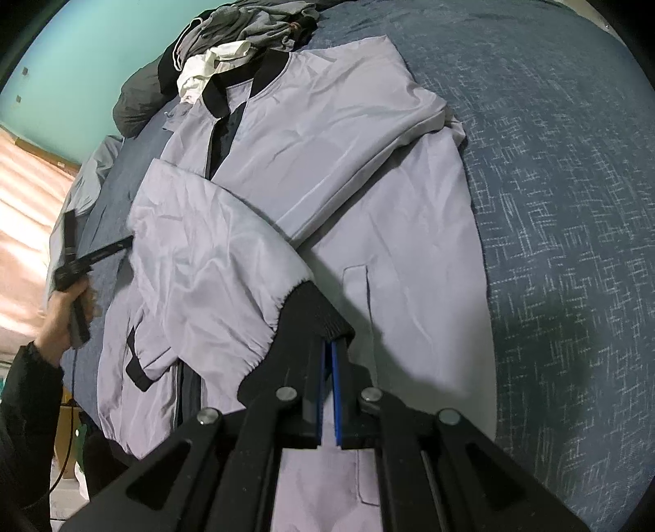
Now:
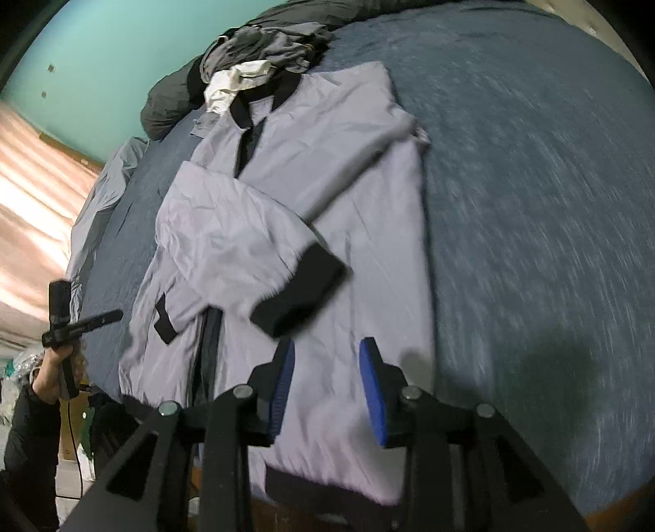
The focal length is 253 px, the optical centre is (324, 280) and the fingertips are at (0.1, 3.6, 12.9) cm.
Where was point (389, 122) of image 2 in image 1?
[412, 106]
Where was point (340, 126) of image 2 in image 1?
[343, 111]
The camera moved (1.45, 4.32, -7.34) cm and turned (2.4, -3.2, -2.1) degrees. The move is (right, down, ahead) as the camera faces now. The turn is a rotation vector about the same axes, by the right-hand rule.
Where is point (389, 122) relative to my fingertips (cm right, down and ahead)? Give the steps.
Match in image 1: (412, 106)
Lens distortion: too large to triangulate
Depth: about 23.3 cm
Right of the camera: about 7.2 cm
Down from the camera: about -17.4 cm
From the fingertips = (right, down, depth) - fingertips = (7.2, -17.4, 23.3) - (0.1, 3.6, 12.9) = (7.1, -21.0, 10.4) cm
Would the fingertips close on that exact spot? no
